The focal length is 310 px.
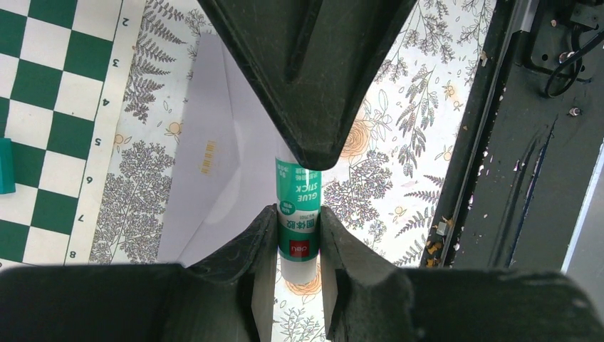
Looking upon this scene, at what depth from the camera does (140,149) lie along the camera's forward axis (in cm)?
28.6

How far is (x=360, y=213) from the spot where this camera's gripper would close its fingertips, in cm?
17.0

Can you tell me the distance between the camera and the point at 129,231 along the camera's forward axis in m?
0.293

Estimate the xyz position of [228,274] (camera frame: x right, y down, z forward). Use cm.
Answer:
(-1.7, 2.3, 7.0)

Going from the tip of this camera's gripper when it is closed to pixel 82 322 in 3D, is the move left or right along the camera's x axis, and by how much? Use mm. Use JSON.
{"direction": "left", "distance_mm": 20}

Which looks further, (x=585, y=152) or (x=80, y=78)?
(x=585, y=152)

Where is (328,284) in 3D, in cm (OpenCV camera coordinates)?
(0.8, 3.7, 10.2)

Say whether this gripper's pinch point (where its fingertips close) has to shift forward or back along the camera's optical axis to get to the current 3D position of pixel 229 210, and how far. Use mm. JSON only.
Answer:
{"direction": "forward", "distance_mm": 148}

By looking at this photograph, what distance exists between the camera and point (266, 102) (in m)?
0.091

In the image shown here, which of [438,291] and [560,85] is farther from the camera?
[560,85]

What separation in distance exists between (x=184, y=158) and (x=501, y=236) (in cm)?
33.2

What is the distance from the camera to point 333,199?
0.304 meters

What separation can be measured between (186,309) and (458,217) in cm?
33.1

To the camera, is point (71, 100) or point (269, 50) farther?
point (71, 100)

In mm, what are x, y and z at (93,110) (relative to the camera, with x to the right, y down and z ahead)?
(-193, -58, 279)

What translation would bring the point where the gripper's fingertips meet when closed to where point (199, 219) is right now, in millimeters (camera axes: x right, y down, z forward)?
(-99, 25, 146)

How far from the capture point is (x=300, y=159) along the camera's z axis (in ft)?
0.338

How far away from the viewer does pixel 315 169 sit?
0.106 metres

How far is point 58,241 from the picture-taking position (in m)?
0.289

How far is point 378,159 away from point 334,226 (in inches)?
7.97

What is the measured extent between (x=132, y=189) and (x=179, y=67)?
0.405ft

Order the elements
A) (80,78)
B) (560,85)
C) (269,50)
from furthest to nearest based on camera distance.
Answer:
(560,85)
(80,78)
(269,50)

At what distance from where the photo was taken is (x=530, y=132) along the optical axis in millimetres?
308

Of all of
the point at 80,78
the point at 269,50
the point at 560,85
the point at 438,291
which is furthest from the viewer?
the point at 560,85

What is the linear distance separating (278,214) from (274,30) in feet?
0.250

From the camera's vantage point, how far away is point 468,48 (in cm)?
29.7

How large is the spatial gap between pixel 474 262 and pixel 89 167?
1.295 feet
